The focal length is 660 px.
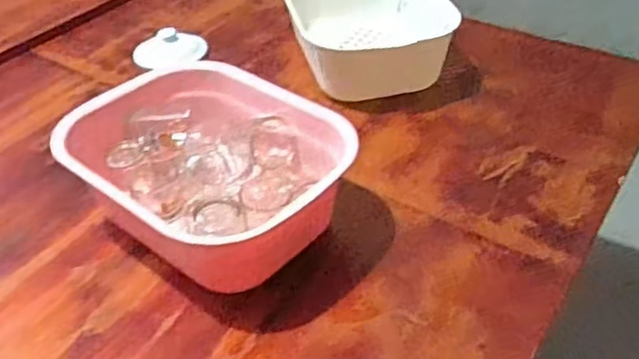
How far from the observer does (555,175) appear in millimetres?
784

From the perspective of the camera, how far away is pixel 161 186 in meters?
0.724

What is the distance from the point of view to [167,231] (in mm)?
635

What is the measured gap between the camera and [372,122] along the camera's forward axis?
2.893 ft

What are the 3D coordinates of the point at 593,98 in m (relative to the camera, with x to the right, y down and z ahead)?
(0.366, -0.108, 0.887)

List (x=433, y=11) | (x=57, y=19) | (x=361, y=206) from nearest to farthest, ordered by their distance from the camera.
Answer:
(x=361, y=206)
(x=433, y=11)
(x=57, y=19)

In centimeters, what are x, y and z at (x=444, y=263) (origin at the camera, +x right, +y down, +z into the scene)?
(13.0, 8.8, 69.2)

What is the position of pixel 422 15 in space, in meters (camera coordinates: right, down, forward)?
(0.159, -0.253, 1.022)

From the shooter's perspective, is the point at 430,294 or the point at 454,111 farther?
the point at 454,111

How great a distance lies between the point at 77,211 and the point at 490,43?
63.5 centimetres

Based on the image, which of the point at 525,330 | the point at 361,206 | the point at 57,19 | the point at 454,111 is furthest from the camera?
the point at 57,19

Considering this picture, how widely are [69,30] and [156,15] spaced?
148 millimetres

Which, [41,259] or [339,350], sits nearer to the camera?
[339,350]

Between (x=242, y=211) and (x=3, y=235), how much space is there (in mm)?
292

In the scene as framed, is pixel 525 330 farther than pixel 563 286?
No

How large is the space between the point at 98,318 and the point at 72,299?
0.155ft

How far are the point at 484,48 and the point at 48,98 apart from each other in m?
0.641

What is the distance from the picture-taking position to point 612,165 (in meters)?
0.803

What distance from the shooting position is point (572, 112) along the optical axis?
896mm

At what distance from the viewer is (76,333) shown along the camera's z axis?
0.634 meters

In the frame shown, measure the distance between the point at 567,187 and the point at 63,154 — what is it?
0.556m

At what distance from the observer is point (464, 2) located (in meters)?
2.142

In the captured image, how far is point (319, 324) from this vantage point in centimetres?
63.5
